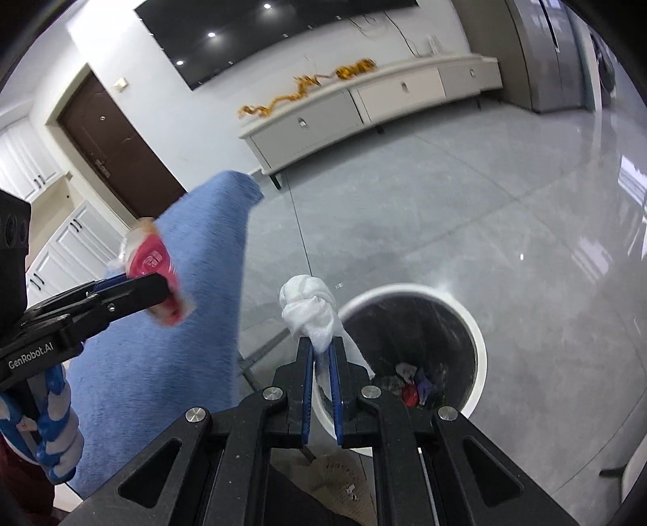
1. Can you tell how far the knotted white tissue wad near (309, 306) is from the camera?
Approximately 12.1 cm.
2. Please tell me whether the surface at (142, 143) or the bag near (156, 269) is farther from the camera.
The surface at (142, 143) is deeper.
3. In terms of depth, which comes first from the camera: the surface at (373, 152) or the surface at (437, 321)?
Going with the surface at (437, 321).
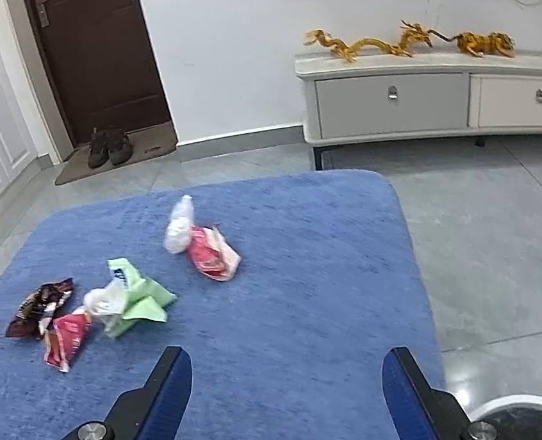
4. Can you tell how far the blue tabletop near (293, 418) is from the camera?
Approximately 27.5 cm.
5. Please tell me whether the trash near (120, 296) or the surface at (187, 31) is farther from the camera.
The surface at (187, 31) is deeper.
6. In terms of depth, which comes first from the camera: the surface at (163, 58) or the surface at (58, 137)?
Going with the surface at (163, 58).
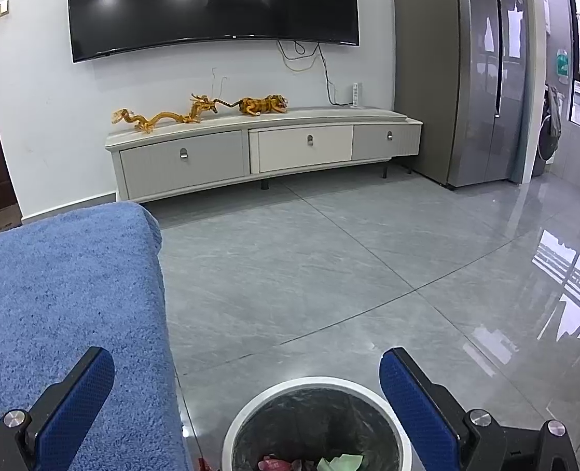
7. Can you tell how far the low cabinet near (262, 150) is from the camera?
Approximately 150.1 cm.
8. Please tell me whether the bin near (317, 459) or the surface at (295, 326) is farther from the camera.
The surface at (295, 326) is deeper.
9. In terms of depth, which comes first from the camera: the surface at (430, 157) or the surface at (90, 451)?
Going with the surface at (90, 451).
